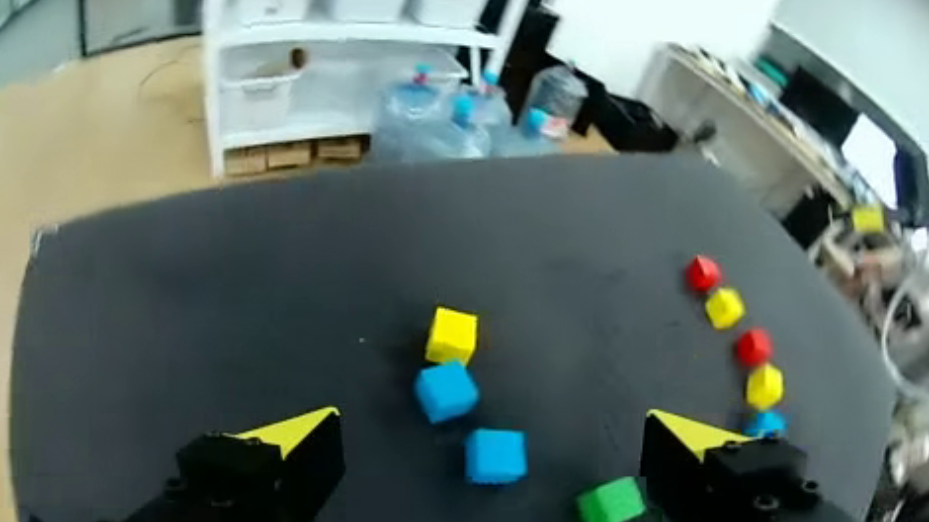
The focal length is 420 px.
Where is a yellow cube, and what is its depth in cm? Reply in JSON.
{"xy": [453, 335], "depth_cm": 29.4}
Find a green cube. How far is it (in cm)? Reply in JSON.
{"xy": [611, 503], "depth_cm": 23.5}
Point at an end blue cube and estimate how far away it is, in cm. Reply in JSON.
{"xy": [763, 424], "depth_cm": 31.8}
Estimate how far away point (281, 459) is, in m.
0.069
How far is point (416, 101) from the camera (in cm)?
131.3
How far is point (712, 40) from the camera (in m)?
2.671
